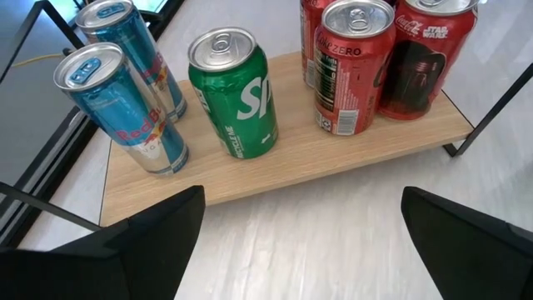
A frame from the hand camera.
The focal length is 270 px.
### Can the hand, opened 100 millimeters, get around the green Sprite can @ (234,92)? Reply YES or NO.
YES

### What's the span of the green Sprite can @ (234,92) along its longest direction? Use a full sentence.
The estimated length of the green Sprite can @ (234,92) is 126 millimeters.

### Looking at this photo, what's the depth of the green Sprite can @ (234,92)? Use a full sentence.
Along the camera's viewing axis, the green Sprite can @ (234,92) is 204 millimeters out.

